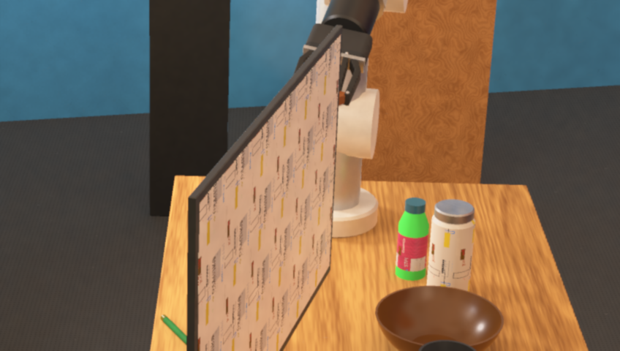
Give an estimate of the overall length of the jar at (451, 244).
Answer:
0.12 m
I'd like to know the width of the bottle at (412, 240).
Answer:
0.04 m
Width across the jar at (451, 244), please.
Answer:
0.06 m
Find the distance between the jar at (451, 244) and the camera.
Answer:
2.12 m
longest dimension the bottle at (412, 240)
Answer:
0.12 m
